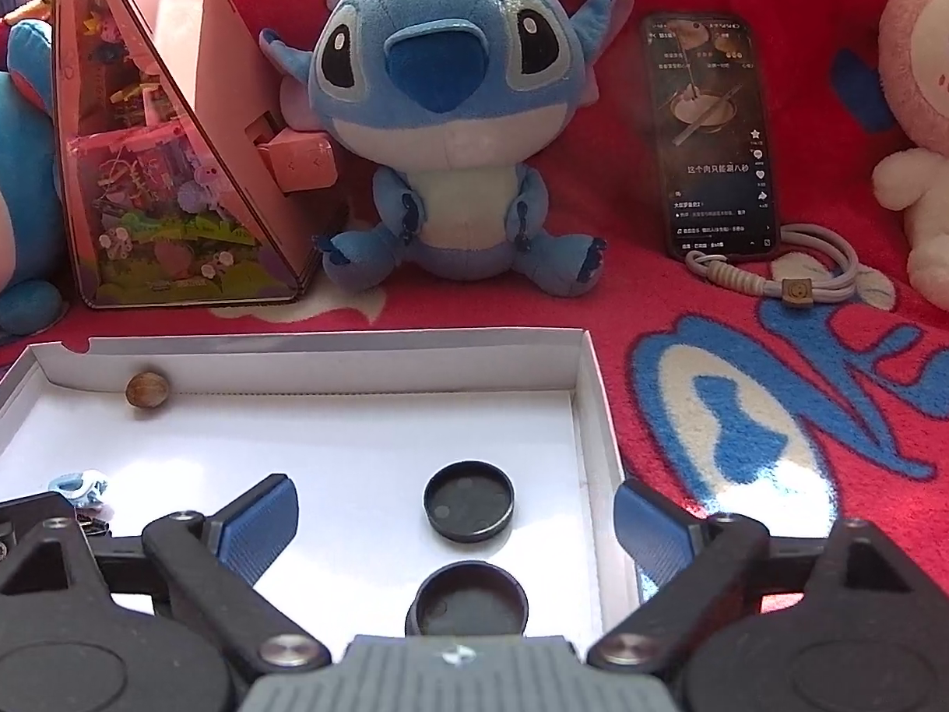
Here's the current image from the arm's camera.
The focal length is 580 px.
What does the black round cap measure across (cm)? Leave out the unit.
3.4
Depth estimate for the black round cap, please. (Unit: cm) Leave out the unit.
21.3
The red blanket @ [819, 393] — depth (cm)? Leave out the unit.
24.0
